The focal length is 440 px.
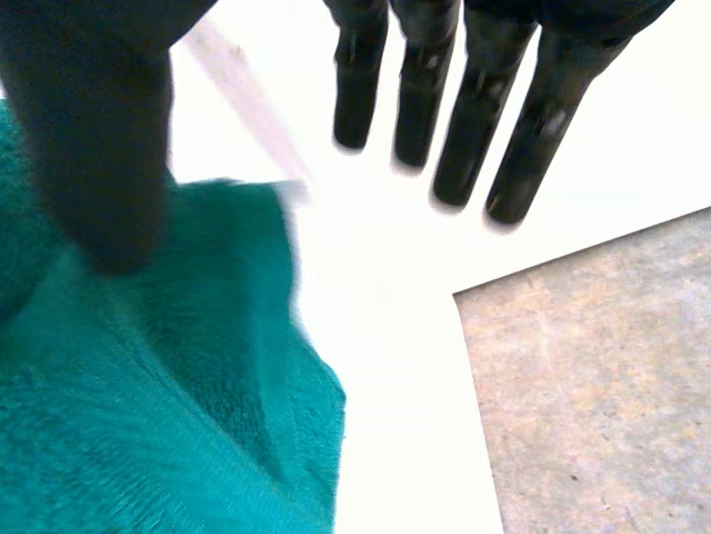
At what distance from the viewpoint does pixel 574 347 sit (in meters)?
0.653

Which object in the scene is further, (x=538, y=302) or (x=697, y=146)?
(x=538, y=302)

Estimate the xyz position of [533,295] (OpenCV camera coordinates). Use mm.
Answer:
(315, 55, 756)

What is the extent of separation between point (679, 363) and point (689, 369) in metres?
0.014

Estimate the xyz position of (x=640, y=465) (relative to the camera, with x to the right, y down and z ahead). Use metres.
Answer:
(0.342, 0.239, 0.513)

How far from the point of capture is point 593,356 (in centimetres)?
62.9

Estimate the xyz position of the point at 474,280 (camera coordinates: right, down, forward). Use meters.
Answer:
(0.227, 0.032, 0.808)

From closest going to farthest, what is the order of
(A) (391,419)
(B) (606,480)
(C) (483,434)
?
(A) (391,419), (B) (606,480), (C) (483,434)

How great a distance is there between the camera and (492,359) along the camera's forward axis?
70.8cm

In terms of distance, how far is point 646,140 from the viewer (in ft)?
2.008

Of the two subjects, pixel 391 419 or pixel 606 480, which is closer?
pixel 391 419

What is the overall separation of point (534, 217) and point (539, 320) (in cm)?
16.9

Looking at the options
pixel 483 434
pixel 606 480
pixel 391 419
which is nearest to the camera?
pixel 391 419

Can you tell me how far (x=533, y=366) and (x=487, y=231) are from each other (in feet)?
0.744

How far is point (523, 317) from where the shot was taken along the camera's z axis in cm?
73.5

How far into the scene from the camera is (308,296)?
0.285 meters

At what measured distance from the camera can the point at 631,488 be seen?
1.648 ft

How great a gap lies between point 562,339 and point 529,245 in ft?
0.556

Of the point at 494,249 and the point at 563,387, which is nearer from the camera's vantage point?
the point at 563,387

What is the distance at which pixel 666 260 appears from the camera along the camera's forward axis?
67.5 centimetres

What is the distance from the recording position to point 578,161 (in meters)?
0.642

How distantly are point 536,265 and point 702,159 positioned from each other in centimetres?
28.1

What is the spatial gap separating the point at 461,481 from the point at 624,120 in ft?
1.693
